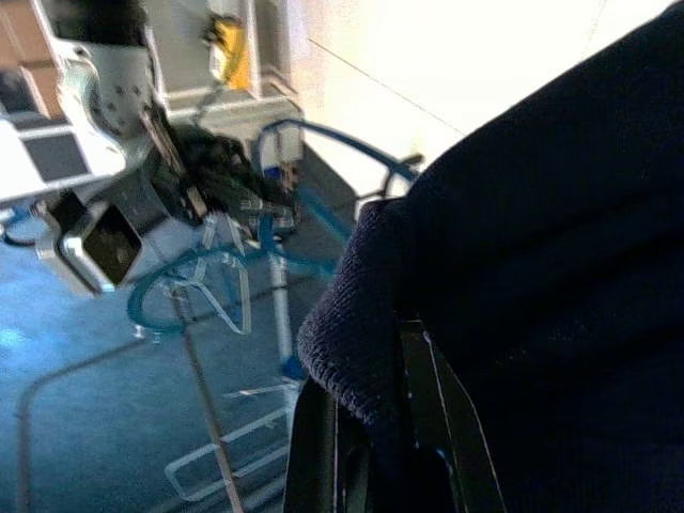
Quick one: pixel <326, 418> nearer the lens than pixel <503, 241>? Yep
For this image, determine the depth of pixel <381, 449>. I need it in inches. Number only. 2.6
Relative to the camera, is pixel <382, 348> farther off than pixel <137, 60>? Nope
